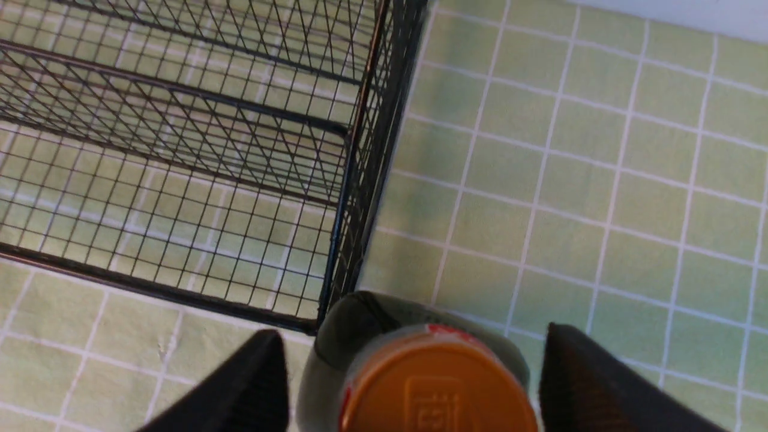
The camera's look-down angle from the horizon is 77 deg.
